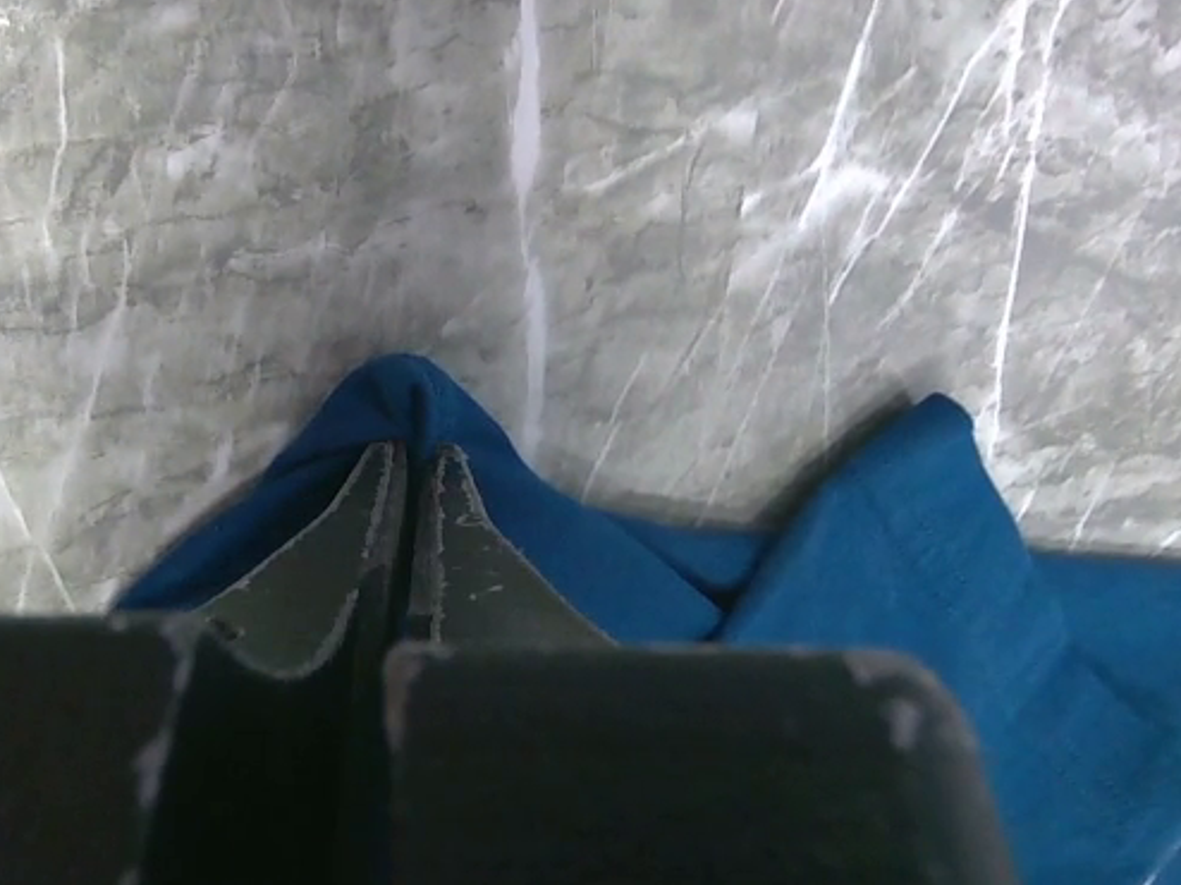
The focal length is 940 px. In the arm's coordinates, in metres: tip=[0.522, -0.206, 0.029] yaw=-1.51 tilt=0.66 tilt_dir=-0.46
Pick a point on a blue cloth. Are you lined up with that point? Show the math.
Blue cloth: at (1081, 661)
Where the gripper would land if lowered vertically: (403, 436)
Offset right in the image ≈ 0.175 m
Offset up in the image ≈ -0.083 m
Image right, in the arm's axes = (cos(yaw), sin(yaw)) = (cos(-1.51), sin(-1.51)) = (0.061, -0.998)
Image up, in the arm's axes = (-sin(yaw), cos(yaw)) = (0.998, 0.061)
Move = offset right × image right + offset up × image up = 0.175 × (0.061, -0.998) + (-0.083) × (0.998, 0.061) = (-0.072, -0.180) m
Goal = tip + move = (0.522, -0.206) + (-0.072, -0.180) = (0.450, -0.386) m
Length of the move = √((-0.072)² + (-0.180)²) = 0.194 m
Lined up (within 0.02 m)? 0.194 ≥ 0.02, so no
